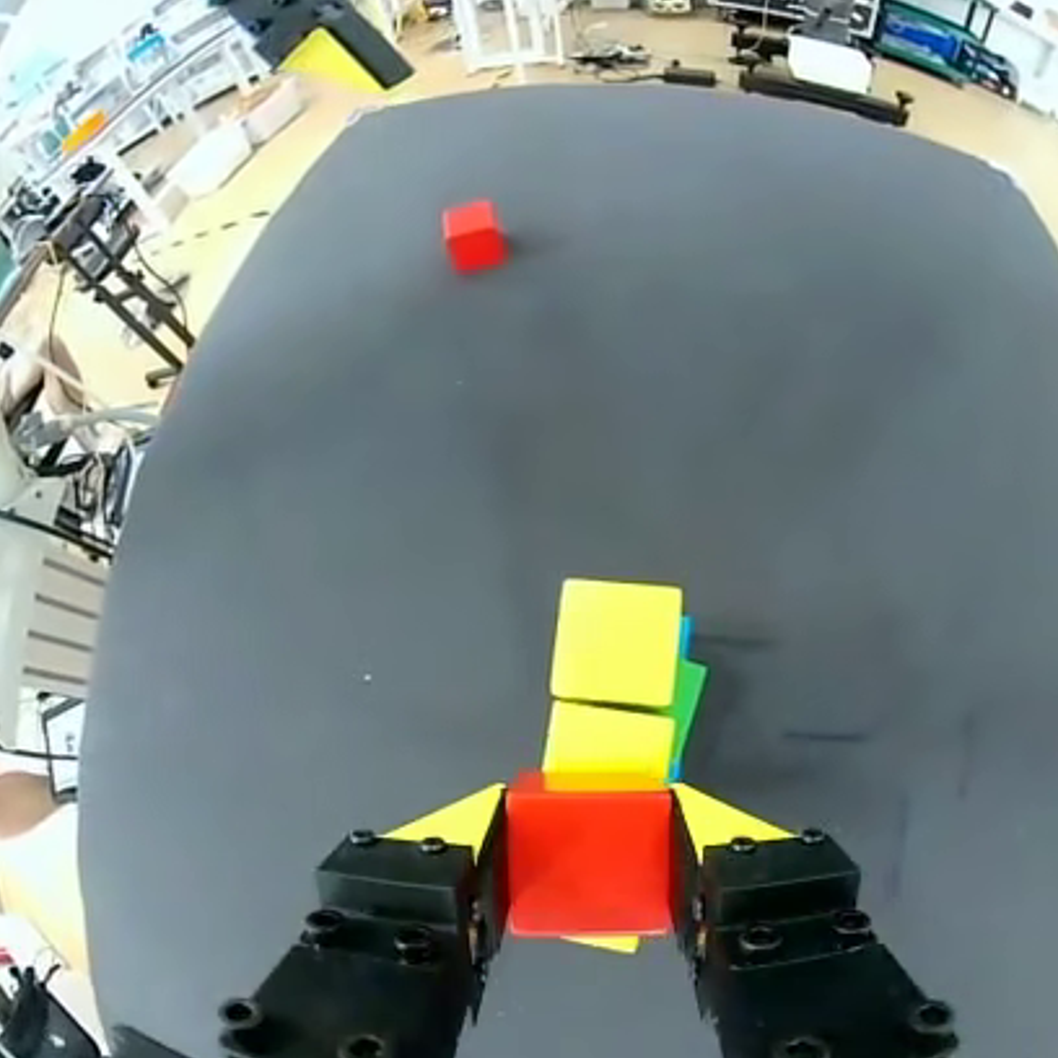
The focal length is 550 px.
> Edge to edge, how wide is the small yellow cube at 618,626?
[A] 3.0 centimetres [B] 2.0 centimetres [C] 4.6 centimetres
[A]
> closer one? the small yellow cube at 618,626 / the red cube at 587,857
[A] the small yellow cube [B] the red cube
[B]
